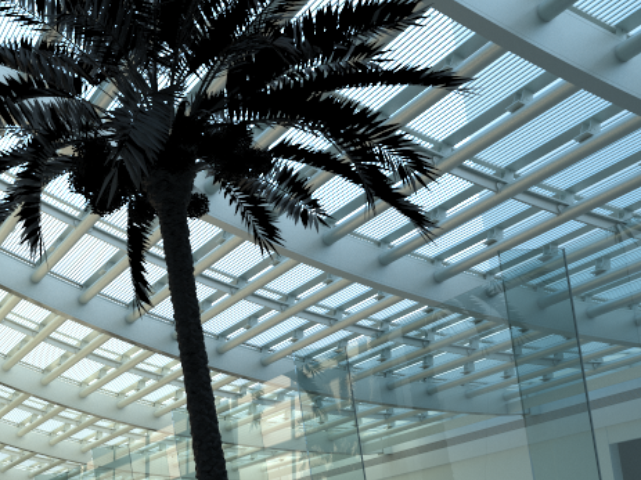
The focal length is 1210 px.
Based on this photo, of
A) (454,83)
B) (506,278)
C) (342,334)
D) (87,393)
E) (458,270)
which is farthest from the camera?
(87,393)

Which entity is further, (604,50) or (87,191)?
(604,50)

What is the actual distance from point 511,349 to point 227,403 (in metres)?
4.72

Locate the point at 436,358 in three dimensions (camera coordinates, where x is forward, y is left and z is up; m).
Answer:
(9.24, -0.88, -0.90)

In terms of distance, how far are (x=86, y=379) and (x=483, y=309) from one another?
20.5 meters

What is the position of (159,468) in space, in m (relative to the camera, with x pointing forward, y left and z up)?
(14.23, 1.91, -2.70)

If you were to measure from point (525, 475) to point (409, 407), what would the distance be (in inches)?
57.8

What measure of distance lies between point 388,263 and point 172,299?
316 inches

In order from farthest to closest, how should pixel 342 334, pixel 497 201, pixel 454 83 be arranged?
1. pixel 342 334
2. pixel 497 201
3. pixel 454 83

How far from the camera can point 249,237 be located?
57.3 ft

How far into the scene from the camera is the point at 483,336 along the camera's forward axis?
875 centimetres

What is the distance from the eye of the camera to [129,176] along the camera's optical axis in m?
8.74

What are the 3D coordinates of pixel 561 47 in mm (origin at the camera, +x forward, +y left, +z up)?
(12520, -2291, 1783)

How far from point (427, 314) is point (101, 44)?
3.30 m

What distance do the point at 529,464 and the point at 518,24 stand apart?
5.38m

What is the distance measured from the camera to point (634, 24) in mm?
12961

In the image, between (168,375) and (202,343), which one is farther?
(168,375)

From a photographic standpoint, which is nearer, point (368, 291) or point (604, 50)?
point (604, 50)

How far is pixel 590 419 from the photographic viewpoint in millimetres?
7771

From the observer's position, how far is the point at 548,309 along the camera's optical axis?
7857 mm

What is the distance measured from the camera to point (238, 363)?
23486mm

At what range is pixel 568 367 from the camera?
780 cm

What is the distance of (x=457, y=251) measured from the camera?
60.7ft
